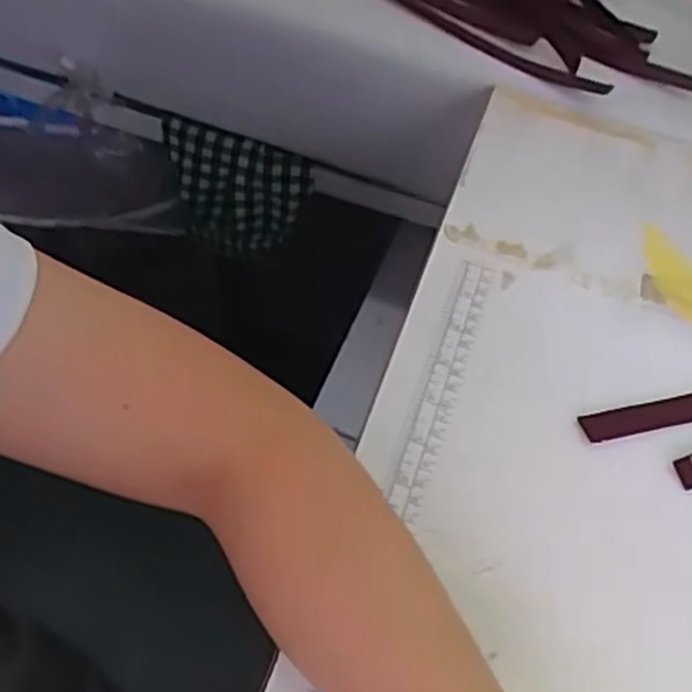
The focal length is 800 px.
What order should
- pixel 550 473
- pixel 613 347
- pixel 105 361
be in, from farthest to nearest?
pixel 613 347
pixel 550 473
pixel 105 361

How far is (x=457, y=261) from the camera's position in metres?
0.48

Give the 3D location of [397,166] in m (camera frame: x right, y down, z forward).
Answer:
(0.044, -0.151, 0.676)

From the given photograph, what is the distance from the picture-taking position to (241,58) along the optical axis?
2.055 feet

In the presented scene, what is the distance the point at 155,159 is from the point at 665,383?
1.793ft

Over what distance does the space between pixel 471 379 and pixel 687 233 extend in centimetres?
19.2

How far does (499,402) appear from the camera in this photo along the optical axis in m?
0.43

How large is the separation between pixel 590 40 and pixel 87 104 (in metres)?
0.42

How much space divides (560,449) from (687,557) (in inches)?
3.10

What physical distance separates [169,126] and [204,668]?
1.524 feet

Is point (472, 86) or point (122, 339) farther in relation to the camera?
point (472, 86)

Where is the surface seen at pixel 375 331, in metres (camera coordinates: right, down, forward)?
(0.028, -0.014, 0.748)

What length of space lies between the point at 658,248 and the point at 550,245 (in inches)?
2.78

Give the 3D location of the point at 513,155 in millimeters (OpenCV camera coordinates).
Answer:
(114, -130, 550)

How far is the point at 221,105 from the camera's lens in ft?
2.22

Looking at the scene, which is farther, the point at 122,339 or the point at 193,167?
the point at 193,167

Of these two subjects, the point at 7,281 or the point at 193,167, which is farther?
the point at 193,167

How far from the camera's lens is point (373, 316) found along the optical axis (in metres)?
0.76

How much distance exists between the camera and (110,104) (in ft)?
2.34

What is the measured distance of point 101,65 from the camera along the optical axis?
67.6 centimetres

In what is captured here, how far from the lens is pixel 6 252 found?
0.29 metres

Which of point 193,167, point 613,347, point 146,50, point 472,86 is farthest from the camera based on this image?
point 193,167

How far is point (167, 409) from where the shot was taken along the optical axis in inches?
12.64
